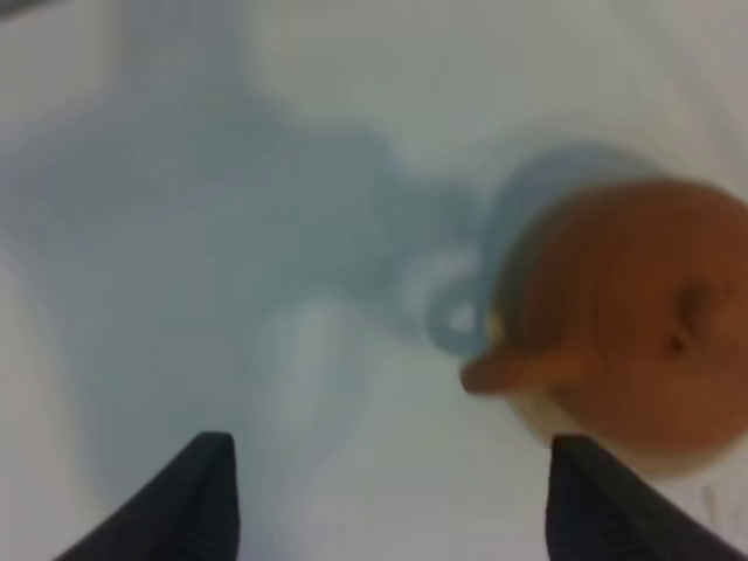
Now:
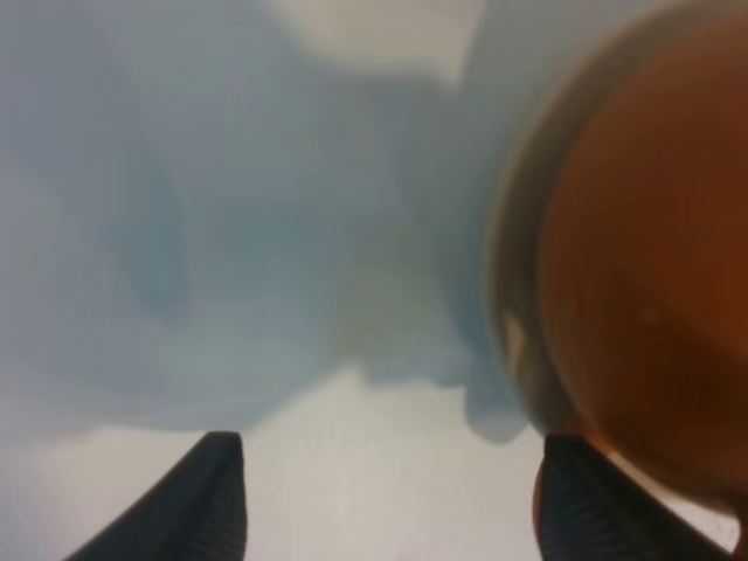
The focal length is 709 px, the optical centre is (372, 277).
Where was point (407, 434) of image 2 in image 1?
[463, 440]
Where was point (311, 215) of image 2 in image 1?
[388, 327]
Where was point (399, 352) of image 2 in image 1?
[448, 393]
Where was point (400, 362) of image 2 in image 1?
[450, 399]
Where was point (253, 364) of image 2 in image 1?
[371, 409]
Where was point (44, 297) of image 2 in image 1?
[268, 388]
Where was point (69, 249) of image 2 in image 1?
[277, 363]
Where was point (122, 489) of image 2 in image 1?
[315, 485]
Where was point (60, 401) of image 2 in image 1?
[280, 440]
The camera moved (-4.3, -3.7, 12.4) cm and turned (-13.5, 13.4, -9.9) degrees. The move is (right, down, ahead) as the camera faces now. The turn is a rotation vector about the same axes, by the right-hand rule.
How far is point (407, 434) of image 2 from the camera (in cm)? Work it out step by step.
Match in image 1: (463, 440)
Lens distortion: small
Without the rotation = (463, 440) rotated by (13.5, -13.4, 9.9) degrees = (282, 269)
Disparity in y = 269 − 434 = -165 px
Pixels from centre = 269 − 277 = -8 px
Depth = (focal length × move down − pixels from centre × move ahead) / disparity = (709 × (-3.7) − (-8) × 12.4) / (-165) = (-2623.3 − (-99.2)) / (-165) = -2524.1 / (-165) = 15.3 cm
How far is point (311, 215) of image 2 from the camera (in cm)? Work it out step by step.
Match in image 1: (388, 327)
Lens distortion: small
Without the rotation = (388, 327) rotated by (13.5, -13.4, 9.9) degrees = (225, 145)
Disparity in x = 225 − 311 = -86 px
Pixels from centre = 225 − 372 = -147 px
Depth = (focal length × move right − pixels from centre × move ahead) / disparity = (709 × (-4.3) − (-147) × 12.4) / (-86) = (-3048.7 − (-1822.8)) / (-86) = -1225.9 / (-86) = 14.3 cm
